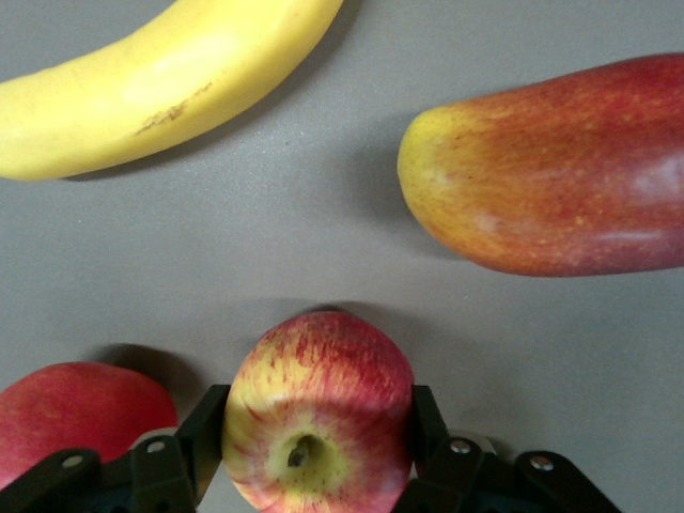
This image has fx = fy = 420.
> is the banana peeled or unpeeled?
unpeeled
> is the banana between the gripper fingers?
No, the gripper fingers are around an apple.
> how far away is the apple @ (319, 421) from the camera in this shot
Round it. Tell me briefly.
Maybe 0.13 meters.
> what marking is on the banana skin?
a brownish scuff mark
